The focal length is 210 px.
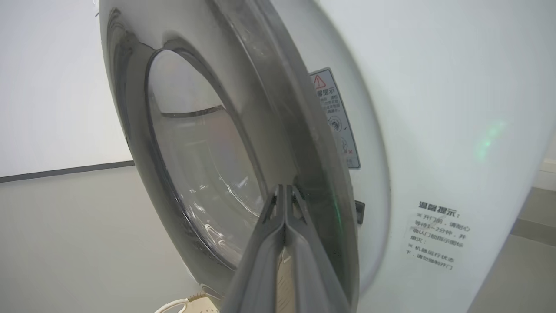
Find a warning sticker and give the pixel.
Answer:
(334,117)

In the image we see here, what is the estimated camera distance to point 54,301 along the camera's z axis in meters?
0.593

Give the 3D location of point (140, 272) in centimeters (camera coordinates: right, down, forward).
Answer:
(-45.6, 39.2, 69.0)

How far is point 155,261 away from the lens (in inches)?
28.85

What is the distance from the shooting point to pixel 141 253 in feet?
2.516

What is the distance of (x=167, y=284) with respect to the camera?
0.647 m

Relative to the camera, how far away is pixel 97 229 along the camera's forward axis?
0.904 meters

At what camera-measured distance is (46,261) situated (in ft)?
2.397

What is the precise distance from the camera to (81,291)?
62.6 centimetres

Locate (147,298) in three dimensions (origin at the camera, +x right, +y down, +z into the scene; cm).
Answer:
(-38.0, 42.0, 60.2)

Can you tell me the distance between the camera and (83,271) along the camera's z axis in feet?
2.282

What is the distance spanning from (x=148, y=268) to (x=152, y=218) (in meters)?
0.297
